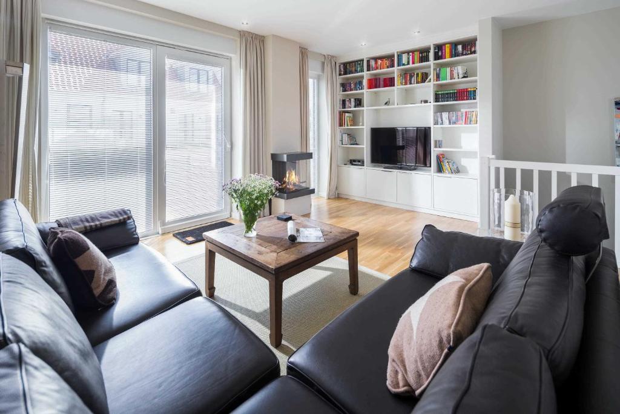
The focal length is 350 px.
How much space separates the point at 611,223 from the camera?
4180 mm

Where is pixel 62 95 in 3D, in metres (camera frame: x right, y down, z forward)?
(-2.33, -1.05, 3.28)

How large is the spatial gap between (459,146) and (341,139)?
2063 millimetres

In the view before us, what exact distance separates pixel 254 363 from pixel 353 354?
1.12 feet

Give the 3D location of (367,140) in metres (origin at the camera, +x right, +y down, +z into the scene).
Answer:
(0.99, -1.15, 5.98)

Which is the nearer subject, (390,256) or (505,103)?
(390,256)

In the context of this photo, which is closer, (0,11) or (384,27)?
(0,11)

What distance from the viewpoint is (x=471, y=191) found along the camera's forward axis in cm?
475

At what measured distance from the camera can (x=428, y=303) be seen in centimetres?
101

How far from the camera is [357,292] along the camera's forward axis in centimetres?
258

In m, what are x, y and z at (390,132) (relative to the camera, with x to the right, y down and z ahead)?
(1.33, -1.23, 5.74)

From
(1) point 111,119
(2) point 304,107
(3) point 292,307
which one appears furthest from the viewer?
(2) point 304,107

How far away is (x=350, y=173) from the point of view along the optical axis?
20.5ft

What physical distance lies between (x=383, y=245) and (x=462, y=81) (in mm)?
2717

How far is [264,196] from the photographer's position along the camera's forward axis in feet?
7.94

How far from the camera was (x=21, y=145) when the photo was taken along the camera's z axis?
2301mm

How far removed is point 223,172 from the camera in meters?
4.75

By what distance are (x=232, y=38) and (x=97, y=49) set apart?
1666 mm

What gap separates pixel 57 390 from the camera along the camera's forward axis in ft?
2.12

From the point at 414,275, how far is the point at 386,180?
402cm

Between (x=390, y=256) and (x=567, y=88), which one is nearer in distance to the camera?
(x=390, y=256)

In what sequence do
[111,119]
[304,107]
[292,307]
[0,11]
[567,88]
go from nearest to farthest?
[292,307], [0,11], [111,119], [567,88], [304,107]

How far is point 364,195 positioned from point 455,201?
159cm
